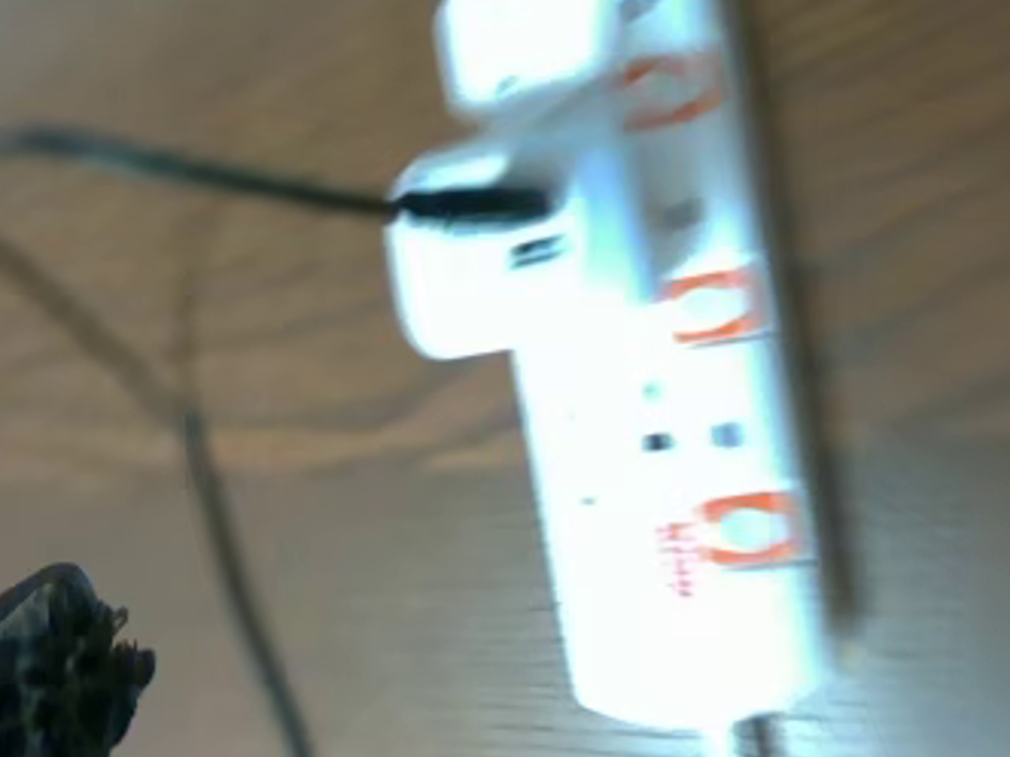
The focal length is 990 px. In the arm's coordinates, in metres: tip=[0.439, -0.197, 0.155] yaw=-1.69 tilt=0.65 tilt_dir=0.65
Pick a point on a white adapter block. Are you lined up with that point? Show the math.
White adapter block: pixel (625, 299)
Where the gripper would land if lowered vertically: (889, 409)
Error right in the picture ~ -0.048 m
Error up in the picture ~ 0.028 m
Picture right, in the arm's axes = (cos(yaw), sin(yaw)) = (cos(-1.69), sin(-1.69)) = (-0.119, -0.993)
Picture up, in the arm's axes = (-sin(yaw), cos(yaw)) = (0.993, -0.119)
Move = error right * picture right + error up * picture up = -0.048 * (-0.119, -0.993) + 0.028 * (0.993, -0.119) = (0.034, 0.044) m
New position = tip + move = (0.439, -0.197) + (0.034, 0.044) = (0.473, -0.153) m
Length of the move = sqrt(0.034**2 + 0.044**2) = 0.056 m
Lined up (within 0.02 m)? 0.056 >= 0.02, so no
